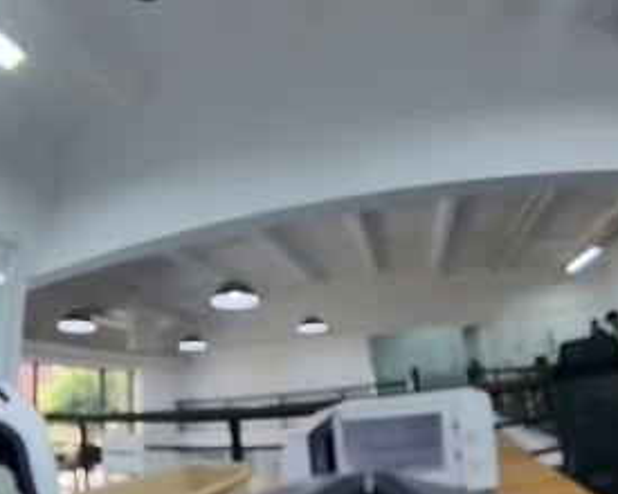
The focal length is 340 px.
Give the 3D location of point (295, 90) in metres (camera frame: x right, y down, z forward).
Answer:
(-0.120, -1.171, 2.529)

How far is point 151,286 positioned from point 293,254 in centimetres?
279.2

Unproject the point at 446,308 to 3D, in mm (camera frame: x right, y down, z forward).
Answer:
(2603, 1134, 6013)

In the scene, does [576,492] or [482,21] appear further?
[482,21]

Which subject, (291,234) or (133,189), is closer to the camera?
(133,189)

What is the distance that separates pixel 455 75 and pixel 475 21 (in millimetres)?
691

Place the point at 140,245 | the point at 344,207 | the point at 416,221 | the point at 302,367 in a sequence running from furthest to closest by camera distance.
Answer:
the point at 302,367
the point at 416,221
the point at 140,245
the point at 344,207

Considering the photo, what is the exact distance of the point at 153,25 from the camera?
2.636m

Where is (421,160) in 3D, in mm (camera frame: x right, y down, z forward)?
(668, -544, 2002)

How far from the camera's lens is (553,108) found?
1911 mm

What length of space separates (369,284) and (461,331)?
2028mm

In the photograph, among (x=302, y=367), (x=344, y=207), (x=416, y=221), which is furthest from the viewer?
(x=302, y=367)

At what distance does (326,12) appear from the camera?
8.672 feet

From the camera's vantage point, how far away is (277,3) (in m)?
2.583

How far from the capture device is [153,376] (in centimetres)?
661.0

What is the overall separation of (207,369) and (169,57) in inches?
223.79

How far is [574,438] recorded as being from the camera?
3.414 ft

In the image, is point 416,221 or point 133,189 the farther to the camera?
point 416,221

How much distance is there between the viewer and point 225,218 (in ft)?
7.342

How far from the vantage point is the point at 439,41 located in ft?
7.774

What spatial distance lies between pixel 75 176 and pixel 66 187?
5.41 inches

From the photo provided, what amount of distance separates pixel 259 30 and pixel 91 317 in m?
4.773

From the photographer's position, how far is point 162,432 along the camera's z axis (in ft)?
18.598
